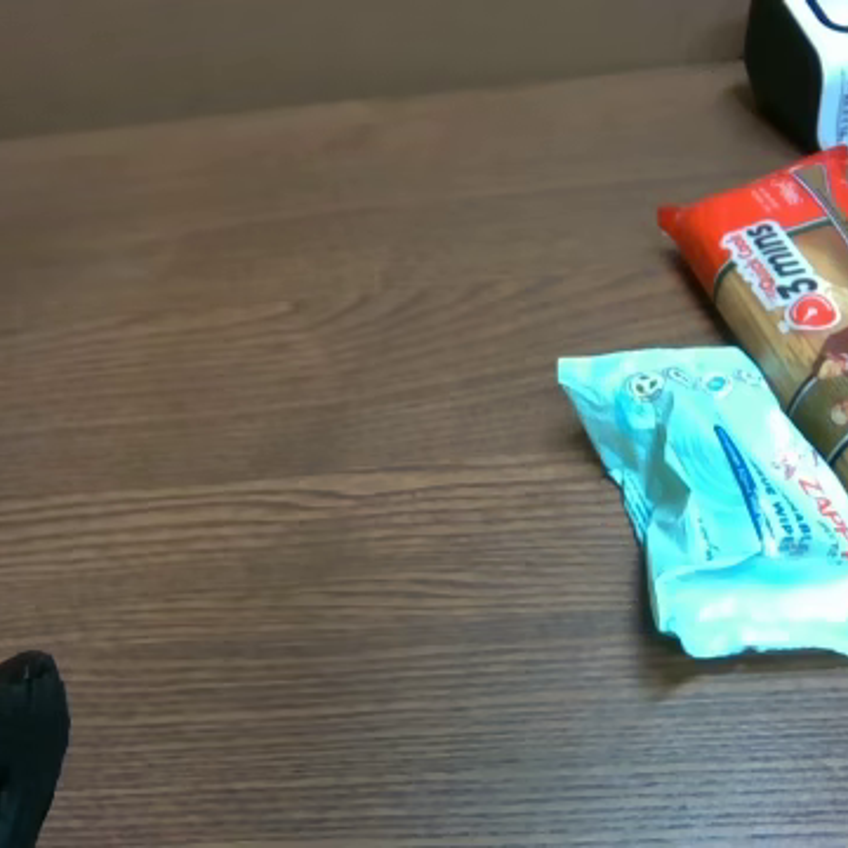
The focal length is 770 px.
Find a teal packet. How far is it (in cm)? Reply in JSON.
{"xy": [771, 573], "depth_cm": 23.4}
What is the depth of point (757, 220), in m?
0.343
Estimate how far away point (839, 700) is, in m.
0.227
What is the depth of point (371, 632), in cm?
25.9
